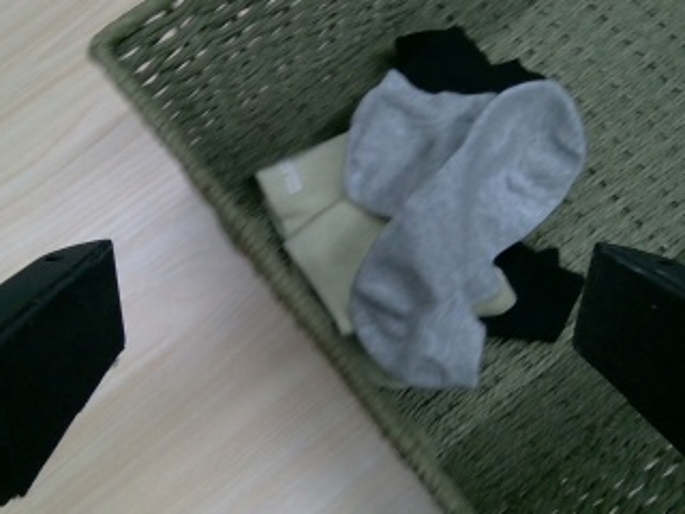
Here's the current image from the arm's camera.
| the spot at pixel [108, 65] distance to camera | 0.15 m |
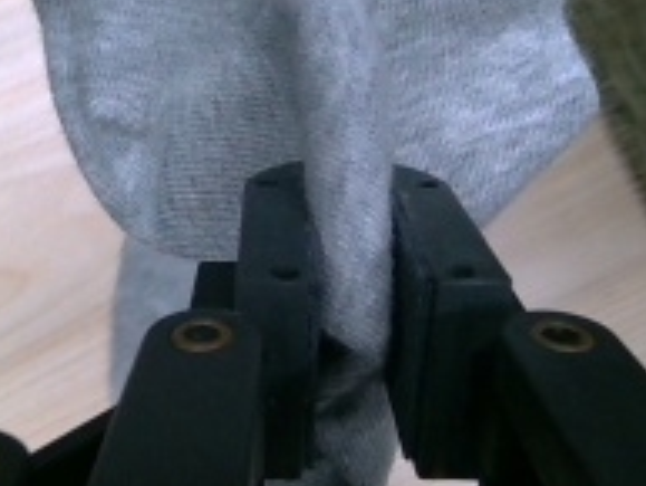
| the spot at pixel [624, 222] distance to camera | 0.22 m |
